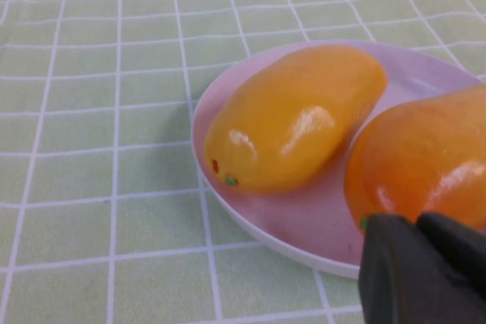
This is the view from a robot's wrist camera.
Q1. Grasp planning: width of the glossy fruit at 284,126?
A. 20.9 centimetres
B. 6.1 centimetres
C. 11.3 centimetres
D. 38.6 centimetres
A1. B

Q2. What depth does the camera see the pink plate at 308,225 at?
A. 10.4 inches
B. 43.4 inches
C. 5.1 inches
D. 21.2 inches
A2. A

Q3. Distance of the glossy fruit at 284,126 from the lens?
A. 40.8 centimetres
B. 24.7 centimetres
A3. B

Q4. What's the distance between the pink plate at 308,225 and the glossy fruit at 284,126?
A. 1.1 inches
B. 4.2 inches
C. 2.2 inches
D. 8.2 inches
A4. C

